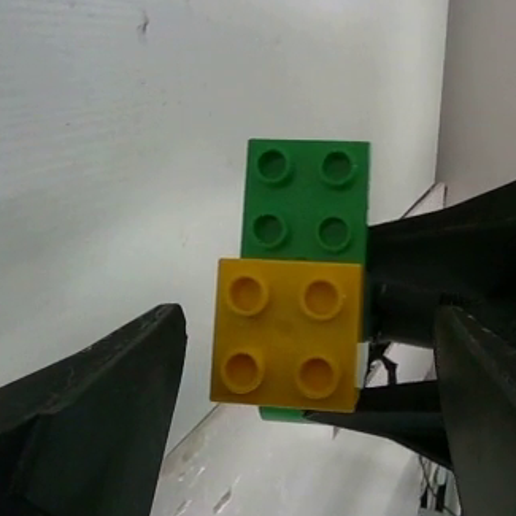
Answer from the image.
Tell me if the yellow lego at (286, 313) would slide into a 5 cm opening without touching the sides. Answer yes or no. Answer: yes
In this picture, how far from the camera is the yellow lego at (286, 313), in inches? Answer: 5.3
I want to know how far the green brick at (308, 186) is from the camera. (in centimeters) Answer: 15.2
